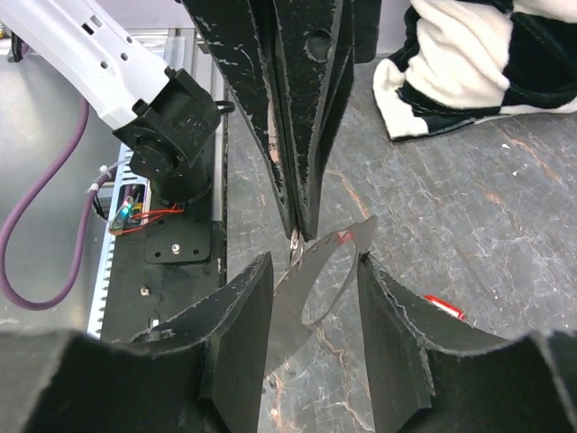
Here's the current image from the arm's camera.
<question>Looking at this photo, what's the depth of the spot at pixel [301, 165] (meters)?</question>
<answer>That's 0.142 m.</answer>
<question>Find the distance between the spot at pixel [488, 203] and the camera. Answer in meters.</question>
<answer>I'd say 0.469 m.</answer>
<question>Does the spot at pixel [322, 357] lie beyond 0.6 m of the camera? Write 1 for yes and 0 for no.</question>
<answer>0</answer>
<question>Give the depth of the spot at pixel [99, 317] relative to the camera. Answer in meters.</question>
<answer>Looks like 0.398 m.</answer>
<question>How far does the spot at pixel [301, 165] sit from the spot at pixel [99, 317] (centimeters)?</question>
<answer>Looks like 34.0 cm.</answer>
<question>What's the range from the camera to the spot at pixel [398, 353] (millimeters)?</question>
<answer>Estimated at 69 mm.</answer>
